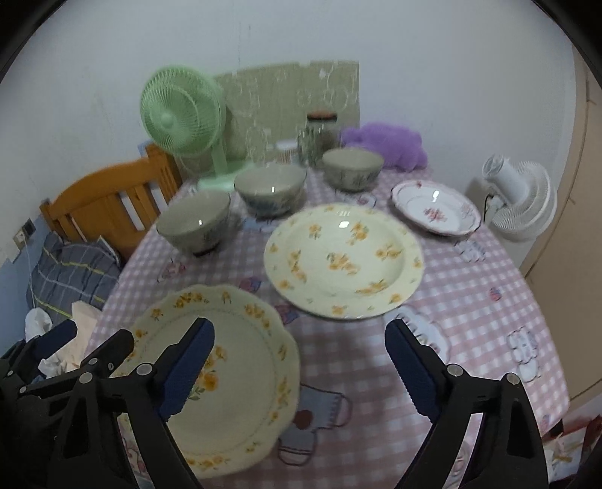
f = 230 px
Looking through the camera, point [281, 348] is about 21 centimeters away.
The 3D distance between point [451, 199] and point [281, 348] comes to 42 centimeters.
In camera coordinates, point [451, 199] has a depth of 38 centimeters.
Point [364, 375] and point [325, 76] are 63 centimeters apart.
Seen from the camera, of point [279, 82] and point [364, 375] the further one is point [279, 82].
Looking through the camera, point [325, 76] is about 45 centimeters away.
Out of point [406, 109] and point [432, 394], closest to the camera is point [432, 394].
